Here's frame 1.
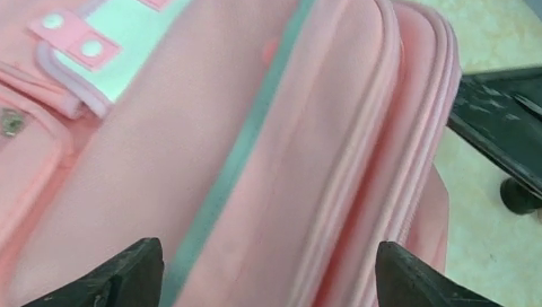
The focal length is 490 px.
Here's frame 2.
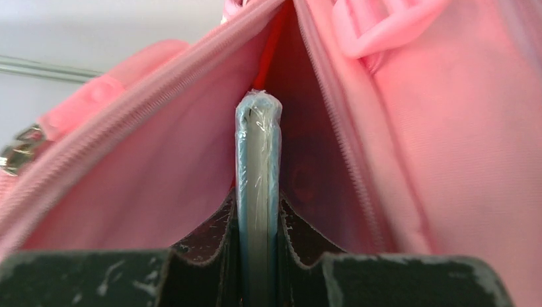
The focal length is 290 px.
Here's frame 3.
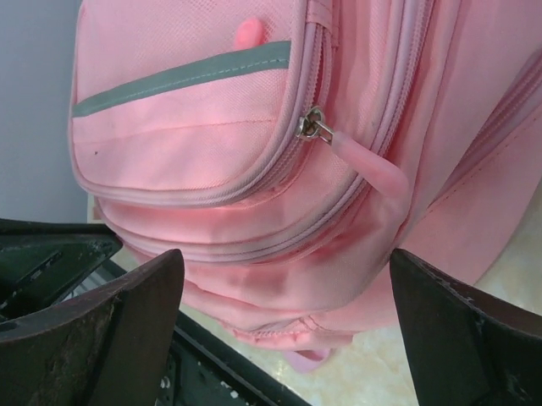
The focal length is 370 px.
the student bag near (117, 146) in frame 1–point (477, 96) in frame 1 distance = 164 millimetres.
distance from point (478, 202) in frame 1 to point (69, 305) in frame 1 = 467 millimetres.
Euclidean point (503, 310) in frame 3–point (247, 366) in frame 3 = 306 millimetres.
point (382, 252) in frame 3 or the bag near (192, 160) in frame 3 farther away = The bag near (192, 160) in frame 3.
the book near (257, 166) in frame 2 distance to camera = 86 millimetres.
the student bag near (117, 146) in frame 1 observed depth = 235 millimetres.
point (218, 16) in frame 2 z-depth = 607 millimetres.
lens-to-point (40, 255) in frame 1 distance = 220 millimetres.
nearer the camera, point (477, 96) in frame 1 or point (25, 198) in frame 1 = Point (477, 96) in frame 1.
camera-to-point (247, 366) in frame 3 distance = 348 millimetres.
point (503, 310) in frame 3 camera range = 82 millimetres.
